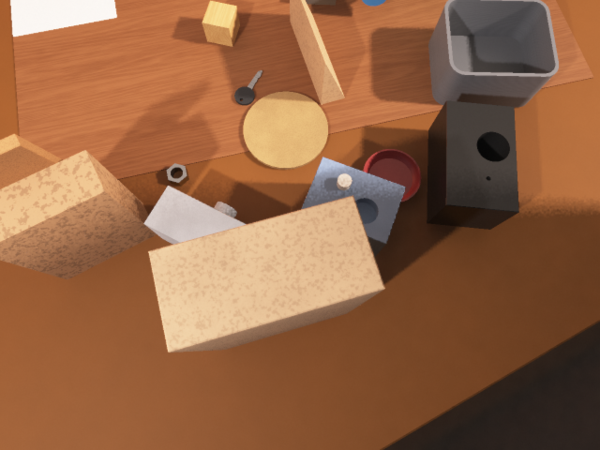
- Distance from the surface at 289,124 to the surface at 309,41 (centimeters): 8.5 centimetres
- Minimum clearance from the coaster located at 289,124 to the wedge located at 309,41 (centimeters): 0.4 centimetres
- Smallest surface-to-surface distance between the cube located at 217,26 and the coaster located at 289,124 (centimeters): 7.7 centimetres
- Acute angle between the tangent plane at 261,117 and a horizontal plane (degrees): 0 degrees
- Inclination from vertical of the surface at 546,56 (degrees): 0 degrees
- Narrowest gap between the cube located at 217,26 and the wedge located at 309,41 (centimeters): 5.9 centimetres
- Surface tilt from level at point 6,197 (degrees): 0 degrees
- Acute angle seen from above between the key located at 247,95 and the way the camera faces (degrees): 19 degrees
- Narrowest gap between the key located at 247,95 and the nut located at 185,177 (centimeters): 9.3 centimetres
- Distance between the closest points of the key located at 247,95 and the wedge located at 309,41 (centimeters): 5.0 centimetres
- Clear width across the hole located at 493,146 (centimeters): 3.1 centimetres
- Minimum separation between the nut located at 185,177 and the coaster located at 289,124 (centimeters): 6.7 centimetres
